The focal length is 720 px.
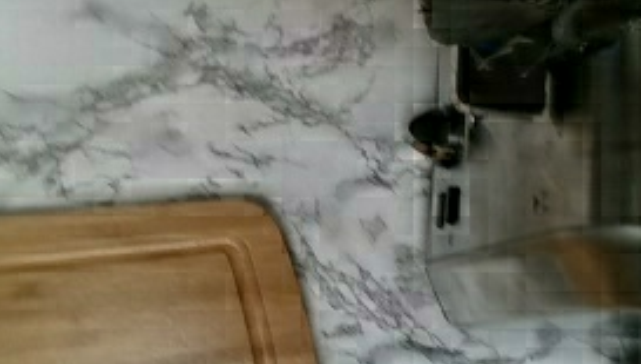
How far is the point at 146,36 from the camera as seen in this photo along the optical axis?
35.2 cm

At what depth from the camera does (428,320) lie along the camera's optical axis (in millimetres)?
342

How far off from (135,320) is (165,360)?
2.1 centimetres

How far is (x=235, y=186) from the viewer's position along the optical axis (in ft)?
1.128

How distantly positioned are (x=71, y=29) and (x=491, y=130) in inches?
8.12

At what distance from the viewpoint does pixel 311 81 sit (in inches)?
14.04

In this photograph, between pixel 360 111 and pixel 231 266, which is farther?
pixel 360 111

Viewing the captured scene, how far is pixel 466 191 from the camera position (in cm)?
27.8

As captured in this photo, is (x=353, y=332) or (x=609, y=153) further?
(x=353, y=332)

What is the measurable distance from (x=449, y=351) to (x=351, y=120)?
4.75 inches

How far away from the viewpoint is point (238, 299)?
0.317 meters

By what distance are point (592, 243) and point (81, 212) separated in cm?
21.6

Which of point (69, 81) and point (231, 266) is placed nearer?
point (231, 266)

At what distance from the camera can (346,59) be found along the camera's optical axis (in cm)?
36.0

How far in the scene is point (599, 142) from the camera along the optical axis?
19.2 cm

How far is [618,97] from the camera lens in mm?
191

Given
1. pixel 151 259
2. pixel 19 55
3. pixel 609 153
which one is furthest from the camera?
pixel 19 55

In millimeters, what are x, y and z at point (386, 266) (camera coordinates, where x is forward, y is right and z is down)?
(344, 31, 40)

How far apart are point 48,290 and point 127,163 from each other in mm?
66

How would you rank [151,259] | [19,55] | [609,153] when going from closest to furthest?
[609,153]
[151,259]
[19,55]

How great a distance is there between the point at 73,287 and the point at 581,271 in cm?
21.0

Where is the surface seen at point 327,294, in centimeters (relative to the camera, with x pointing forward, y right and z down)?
(34.0, 0.3, 5.3)

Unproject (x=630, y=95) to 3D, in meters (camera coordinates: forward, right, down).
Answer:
(0.189, 0.083, -0.023)
